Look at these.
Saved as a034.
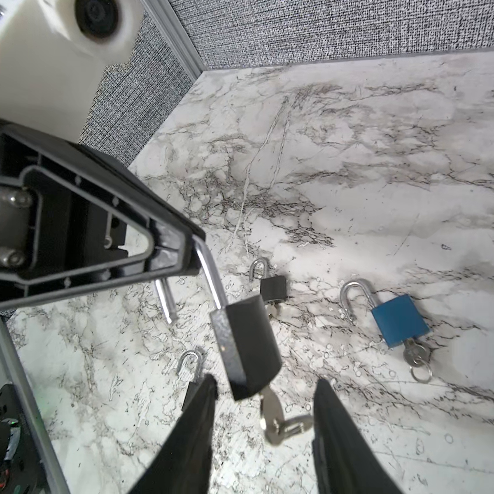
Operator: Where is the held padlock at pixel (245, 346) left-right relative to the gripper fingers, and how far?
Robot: Left 5 mm.
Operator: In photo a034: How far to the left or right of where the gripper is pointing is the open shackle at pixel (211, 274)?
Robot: Left 18 mm.
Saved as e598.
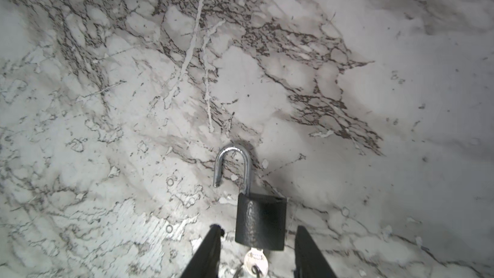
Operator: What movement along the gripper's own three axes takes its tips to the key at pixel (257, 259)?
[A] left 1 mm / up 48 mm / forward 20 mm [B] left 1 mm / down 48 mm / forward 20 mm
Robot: [B] left 1 mm / down 48 mm / forward 20 mm
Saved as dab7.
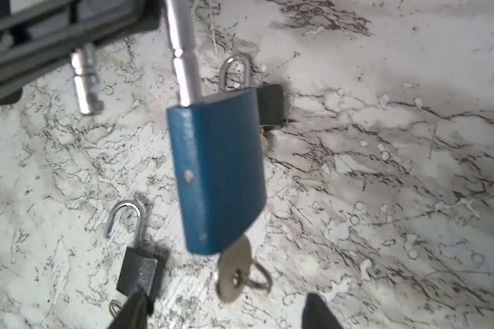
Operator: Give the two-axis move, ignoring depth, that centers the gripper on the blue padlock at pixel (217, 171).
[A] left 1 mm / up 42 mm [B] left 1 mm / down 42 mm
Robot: [A] left 1 mm / up 42 mm
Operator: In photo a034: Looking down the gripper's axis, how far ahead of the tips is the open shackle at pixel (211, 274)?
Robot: 20 mm.
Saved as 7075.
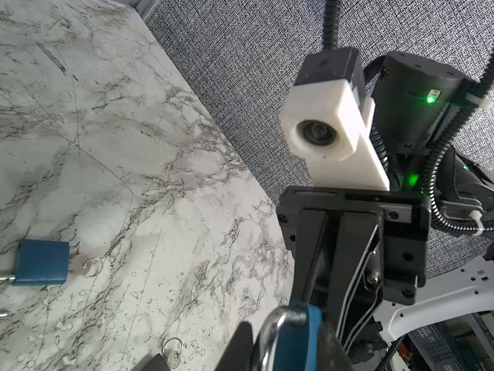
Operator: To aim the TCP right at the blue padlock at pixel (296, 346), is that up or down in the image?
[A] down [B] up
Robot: [A] down
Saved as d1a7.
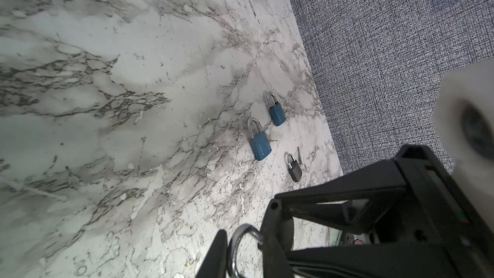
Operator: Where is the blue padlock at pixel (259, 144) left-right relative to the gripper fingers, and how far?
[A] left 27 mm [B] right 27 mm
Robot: [B] right 27 mm
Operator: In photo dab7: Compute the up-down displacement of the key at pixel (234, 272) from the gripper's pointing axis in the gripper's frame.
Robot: Up 11 mm.
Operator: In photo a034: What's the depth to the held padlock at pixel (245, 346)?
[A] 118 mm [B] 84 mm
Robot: [B] 84 mm
